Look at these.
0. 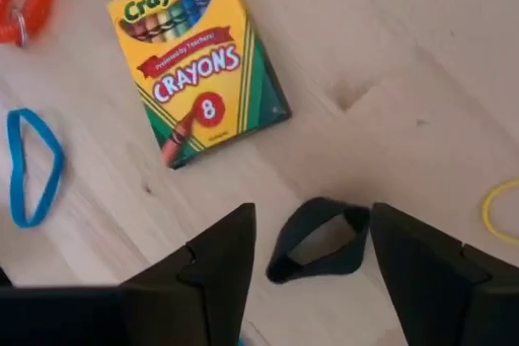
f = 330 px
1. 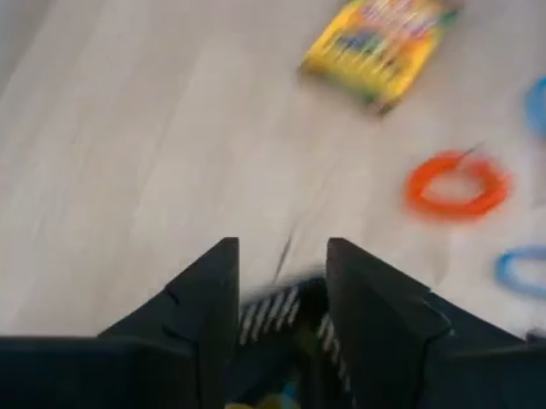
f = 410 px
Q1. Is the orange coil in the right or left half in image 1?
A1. Right

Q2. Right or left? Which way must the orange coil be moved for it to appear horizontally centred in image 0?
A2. Right

